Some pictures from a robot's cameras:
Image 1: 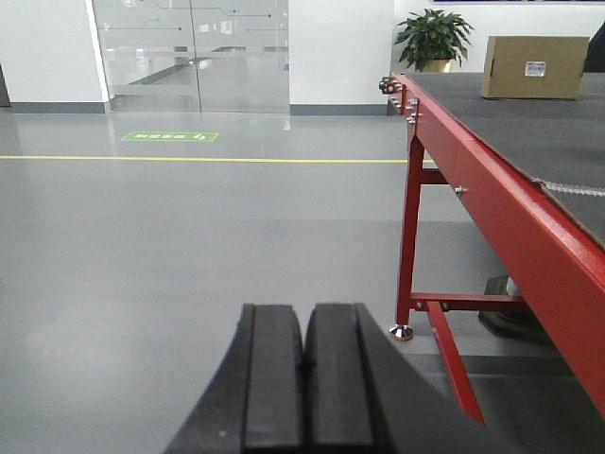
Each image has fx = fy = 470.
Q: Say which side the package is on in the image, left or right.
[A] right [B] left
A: [A] right
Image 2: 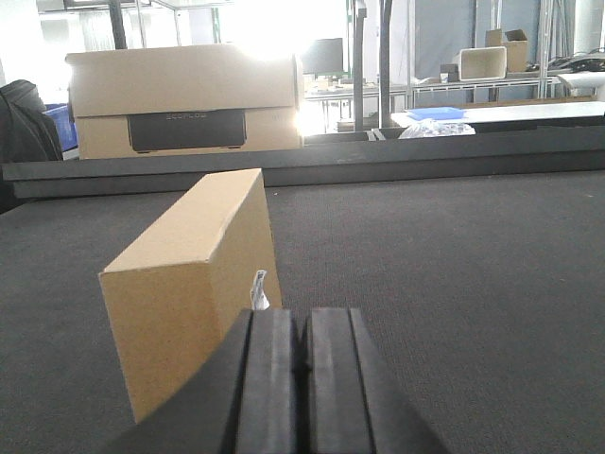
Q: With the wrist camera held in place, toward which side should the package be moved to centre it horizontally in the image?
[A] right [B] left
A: [A] right
